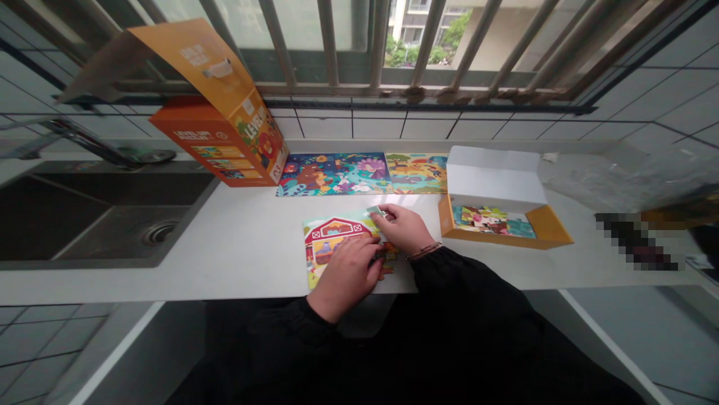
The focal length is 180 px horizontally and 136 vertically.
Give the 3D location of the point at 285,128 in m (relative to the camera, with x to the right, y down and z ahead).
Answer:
(-0.233, -0.290, 0.526)

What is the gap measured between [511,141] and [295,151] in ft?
2.333

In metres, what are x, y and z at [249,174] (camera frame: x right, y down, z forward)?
(-0.278, -0.091, 0.433)

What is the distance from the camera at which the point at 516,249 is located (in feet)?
1.239

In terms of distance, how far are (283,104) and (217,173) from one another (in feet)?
0.929

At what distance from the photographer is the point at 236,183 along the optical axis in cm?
46.7

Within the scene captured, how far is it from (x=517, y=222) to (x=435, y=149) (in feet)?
1.223

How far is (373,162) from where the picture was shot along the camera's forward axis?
1.879ft

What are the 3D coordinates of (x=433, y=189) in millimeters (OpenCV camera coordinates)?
(191, -52, 502)

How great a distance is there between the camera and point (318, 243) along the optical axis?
1.236 ft

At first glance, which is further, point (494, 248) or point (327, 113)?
point (327, 113)

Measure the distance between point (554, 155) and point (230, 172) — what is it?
979mm

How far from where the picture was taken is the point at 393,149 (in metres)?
0.600

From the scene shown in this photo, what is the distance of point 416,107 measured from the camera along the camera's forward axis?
1.582 feet

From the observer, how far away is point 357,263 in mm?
287

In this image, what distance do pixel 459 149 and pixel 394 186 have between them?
0.201 metres

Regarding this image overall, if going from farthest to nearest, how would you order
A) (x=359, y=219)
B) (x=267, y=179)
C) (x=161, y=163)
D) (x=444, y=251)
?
(x=161, y=163) > (x=267, y=179) > (x=359, y=219) > (x=444, y=251)

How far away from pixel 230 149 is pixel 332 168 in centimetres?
25.3

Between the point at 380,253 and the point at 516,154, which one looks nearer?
the point at 380,253

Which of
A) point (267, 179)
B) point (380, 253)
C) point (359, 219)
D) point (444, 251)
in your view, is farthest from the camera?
point (267, 179)

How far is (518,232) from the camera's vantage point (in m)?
0.410

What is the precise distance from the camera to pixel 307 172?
0.530 metres

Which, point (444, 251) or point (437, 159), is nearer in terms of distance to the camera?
point (444, 251)
